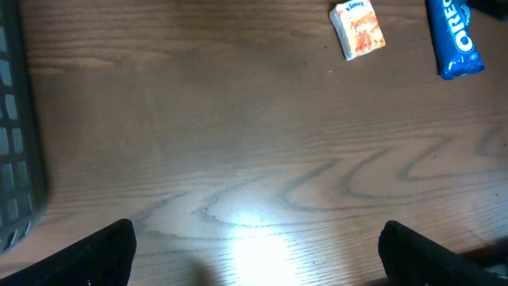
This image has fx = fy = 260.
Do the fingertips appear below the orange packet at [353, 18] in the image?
Yes.
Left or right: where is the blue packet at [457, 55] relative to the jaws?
From what I can see, right.
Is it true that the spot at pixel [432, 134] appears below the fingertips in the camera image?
No.
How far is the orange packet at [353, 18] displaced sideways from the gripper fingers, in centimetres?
Roughly 13.0 centimetres to the right for the orange packet at [353, 18].
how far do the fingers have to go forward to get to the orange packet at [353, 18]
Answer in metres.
The orange packet at [353, 18] is 0.310 metres ahead.
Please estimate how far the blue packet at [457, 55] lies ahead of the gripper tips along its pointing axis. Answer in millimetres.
Roughly 318 millimetres ahead of the tips.
